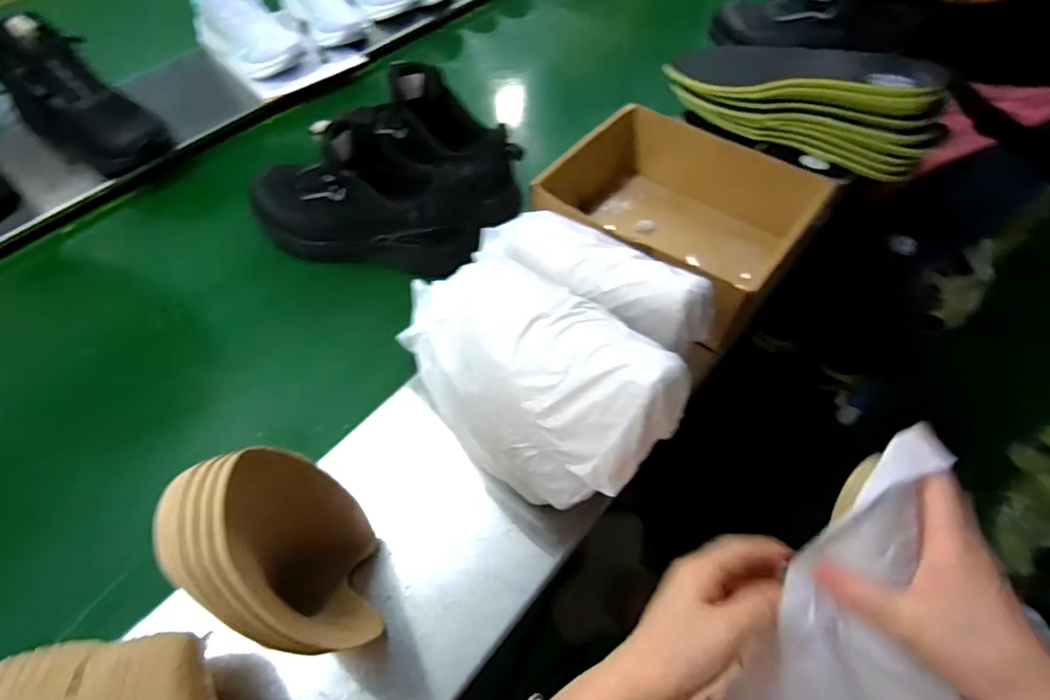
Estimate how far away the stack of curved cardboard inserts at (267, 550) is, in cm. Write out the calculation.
Endpoints: (153, 544), (378, 544)
Real span: about 15.8 cm
Apparent span = 378 - 153 = 225 px
Focal length: about 530 px
Distance = focal length * real span / apparent span = 530 * 15.8 / 225 = 37.2 cm
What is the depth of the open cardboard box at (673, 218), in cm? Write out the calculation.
Endpoints: (578, 140), (766, 293)
Real span: about 29.1 cm
Apparent span = sqrt((766 - 578)^2 + (293 - 140)^2) = 242 px
Distance = focal length * real span / apparent span = 530 * 29.1 / 242 = 63.7 cm
